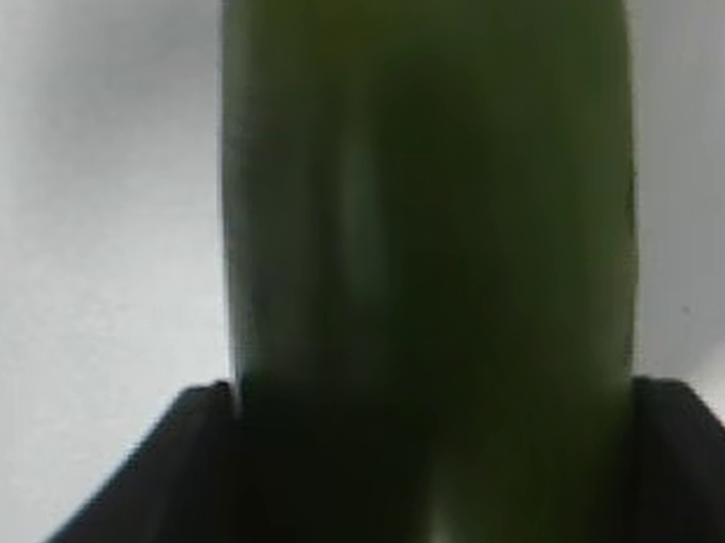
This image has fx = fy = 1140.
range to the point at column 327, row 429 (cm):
10.3
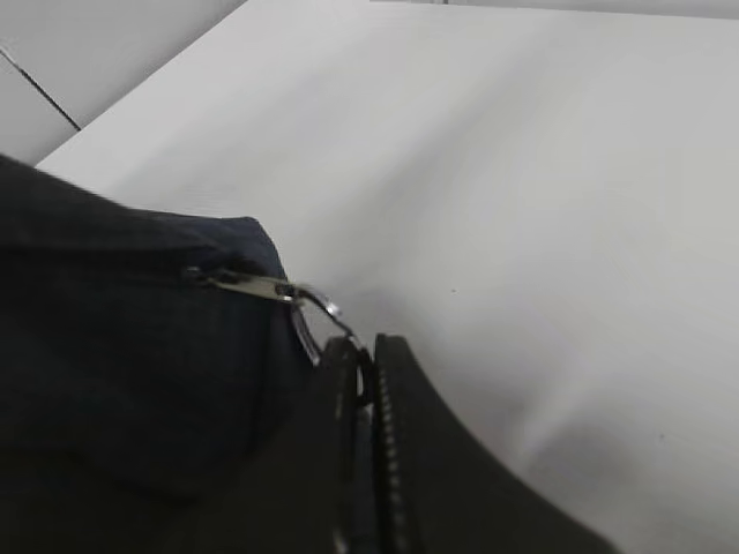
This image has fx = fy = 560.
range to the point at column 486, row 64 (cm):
35.6
